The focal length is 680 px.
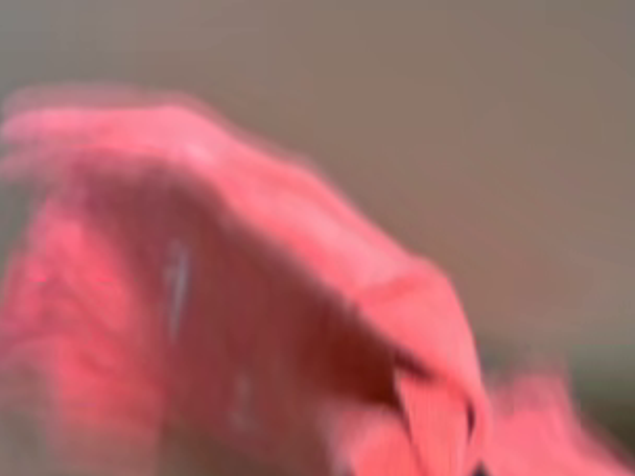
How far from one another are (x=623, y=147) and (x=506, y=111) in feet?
0.332

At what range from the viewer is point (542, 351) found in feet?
2.434

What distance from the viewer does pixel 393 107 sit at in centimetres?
46.8

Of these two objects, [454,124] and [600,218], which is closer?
[454,124]

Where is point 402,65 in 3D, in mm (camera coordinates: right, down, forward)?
(55, -112, 439)

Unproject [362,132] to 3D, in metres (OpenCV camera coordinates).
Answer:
(0.033, -0.075, 0.486)

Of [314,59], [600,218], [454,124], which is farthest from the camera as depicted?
[600,218]

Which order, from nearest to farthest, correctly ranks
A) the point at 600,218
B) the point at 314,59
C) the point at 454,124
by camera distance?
1. the point at 314,59
2. the point at 454,124
3. the point at 600,218

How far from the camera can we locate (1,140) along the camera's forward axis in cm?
50.2

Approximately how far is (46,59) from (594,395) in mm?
713

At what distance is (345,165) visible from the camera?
514mm

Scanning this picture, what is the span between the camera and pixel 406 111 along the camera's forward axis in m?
0.469

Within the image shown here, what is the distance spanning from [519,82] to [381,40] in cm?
9.8

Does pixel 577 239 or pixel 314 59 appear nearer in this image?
pixel 314 59

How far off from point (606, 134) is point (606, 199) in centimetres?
7.7

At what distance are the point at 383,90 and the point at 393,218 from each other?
0.133 meters

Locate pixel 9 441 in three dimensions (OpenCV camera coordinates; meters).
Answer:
(-0.228, 0.154, 0.557)

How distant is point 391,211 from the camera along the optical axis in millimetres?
555

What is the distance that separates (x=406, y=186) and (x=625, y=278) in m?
0.257

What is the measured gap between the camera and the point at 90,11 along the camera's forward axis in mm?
417

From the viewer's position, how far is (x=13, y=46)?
1.437ft

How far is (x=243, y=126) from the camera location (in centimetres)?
48.4
